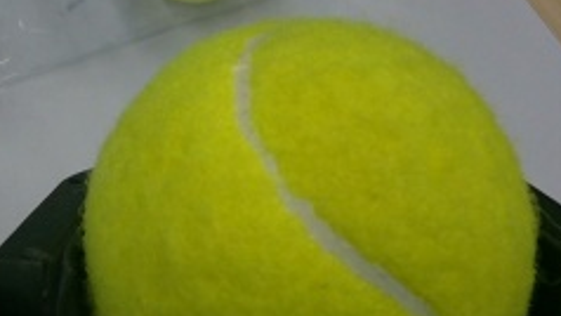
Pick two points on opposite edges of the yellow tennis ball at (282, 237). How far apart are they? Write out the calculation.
Actual size ≈ 5.8 cm
Endpoints: (83, 237), (536, 237)
Apparent size = 536 - 83 = 453 px
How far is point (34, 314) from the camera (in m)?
0.067
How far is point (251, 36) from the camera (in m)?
0.065
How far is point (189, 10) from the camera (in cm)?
29.9
